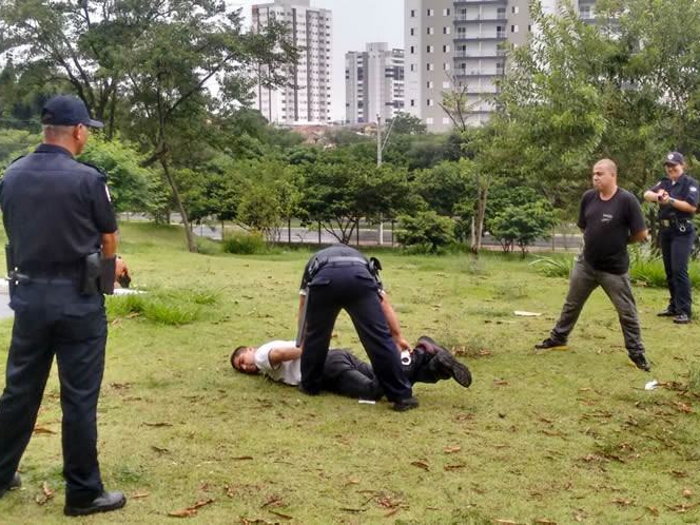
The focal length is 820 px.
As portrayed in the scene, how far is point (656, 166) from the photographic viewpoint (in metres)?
11.6

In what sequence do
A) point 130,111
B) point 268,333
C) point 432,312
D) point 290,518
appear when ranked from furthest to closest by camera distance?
point 130,111
point 432,312
point 268,333
point 290,518

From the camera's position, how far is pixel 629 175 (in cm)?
1207

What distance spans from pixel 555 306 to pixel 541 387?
12.9 ft

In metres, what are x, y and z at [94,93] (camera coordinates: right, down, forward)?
(-7.60, -5.03, 24.43)

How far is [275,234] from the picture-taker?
27601 millimetres

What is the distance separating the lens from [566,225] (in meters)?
28.9

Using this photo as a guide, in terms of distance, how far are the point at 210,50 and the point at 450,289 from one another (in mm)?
13256

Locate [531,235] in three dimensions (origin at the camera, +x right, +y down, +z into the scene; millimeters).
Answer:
(6551, -969, 29300)

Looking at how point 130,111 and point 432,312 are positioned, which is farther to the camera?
point 130,111

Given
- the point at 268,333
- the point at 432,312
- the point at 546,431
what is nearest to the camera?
the point at 546,431

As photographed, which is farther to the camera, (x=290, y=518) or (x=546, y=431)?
(x=546, y=431)

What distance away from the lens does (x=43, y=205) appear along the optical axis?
3426 millimetres

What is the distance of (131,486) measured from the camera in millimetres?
3788

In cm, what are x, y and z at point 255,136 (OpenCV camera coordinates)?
(-281, -375, 2439)

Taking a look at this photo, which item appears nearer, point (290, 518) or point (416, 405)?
point (290, 518)

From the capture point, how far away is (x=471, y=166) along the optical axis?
17.4 m

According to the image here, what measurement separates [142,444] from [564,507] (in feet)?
7.17

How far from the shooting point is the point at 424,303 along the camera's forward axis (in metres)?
9.51

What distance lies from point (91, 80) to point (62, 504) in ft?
70.9

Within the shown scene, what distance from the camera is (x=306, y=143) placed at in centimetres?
5100

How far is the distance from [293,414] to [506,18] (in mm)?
70736

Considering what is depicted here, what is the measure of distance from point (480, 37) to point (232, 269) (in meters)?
62.0
